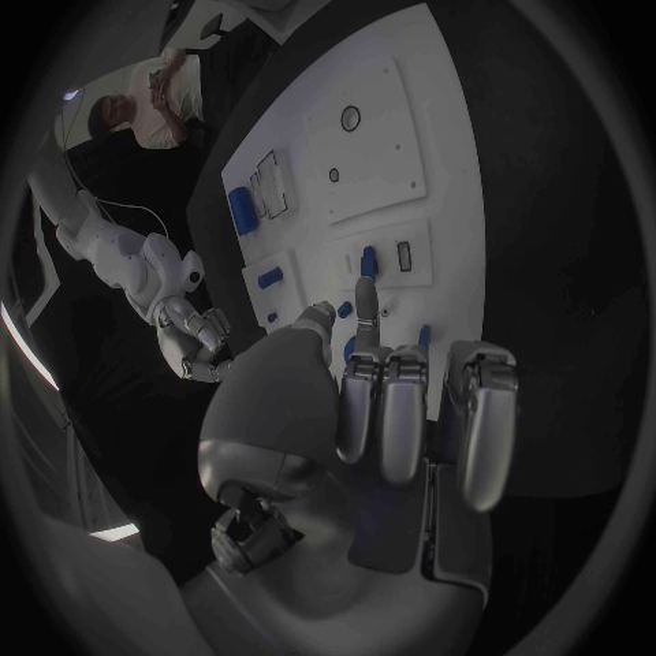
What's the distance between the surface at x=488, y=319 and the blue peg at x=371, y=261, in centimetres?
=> ~12.0 centimetres
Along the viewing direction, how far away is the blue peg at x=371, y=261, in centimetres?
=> ~16.1 centimetres
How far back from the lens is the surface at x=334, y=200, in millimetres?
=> ~173 millimetres
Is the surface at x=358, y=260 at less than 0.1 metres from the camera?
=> no
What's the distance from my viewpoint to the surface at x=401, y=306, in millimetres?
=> ~185 millimetres
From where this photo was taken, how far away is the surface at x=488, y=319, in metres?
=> ~0.134 metres
